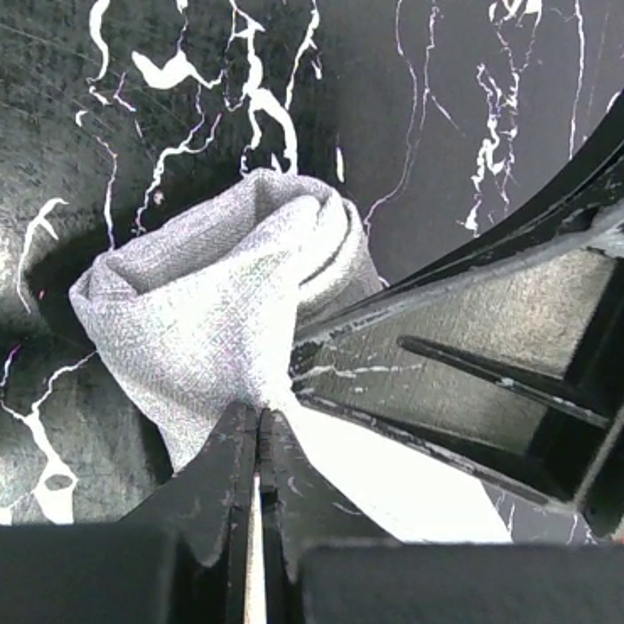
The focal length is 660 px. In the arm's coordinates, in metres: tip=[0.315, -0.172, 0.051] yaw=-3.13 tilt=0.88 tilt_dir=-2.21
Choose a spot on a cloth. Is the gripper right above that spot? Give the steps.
Cloth: at (191, 311)
Going straight down, the gripper lands at: (175, 382)
Offset right in the picture ≈ -0.012 m, ignoring height (the point only appears right of the landing spot because of the viewpoint)
Offset up in the picture ≈ 0.025 m
Picture right, in the arm's axes = (cos(yaw), sin(yaw)) = (cos(-3.13), sin(-3.13)) = (-1.000, -0.012)
Picture up, in the arm's axes = (-sin(yaw), cos(yaw)) = (0.012, -1.000)
Move = offset right × picture right + offset up × picture up = -0.012 × (-1.000, -0.012) + 0.025 × (0.012, -1.000) = (0.012, -0.025) m
Target = tip + move = (0.315, -0.172) + (0.012, -0.025) = (0.327, -0.197) m
Length of the move = √(0.012² + (-0.025)²) = 0.028 m
Lined up (within 0.02 m)? 0.028 ≥ 0.02, so no
